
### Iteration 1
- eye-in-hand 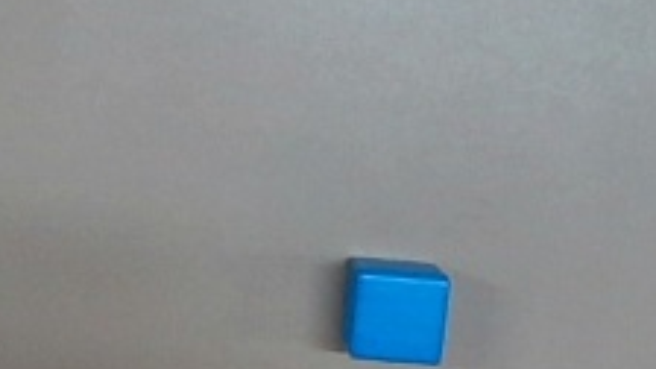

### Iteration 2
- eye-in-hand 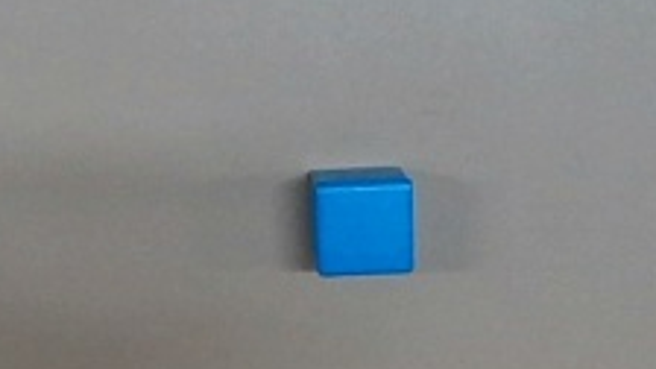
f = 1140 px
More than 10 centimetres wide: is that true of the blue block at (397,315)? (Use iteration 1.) no
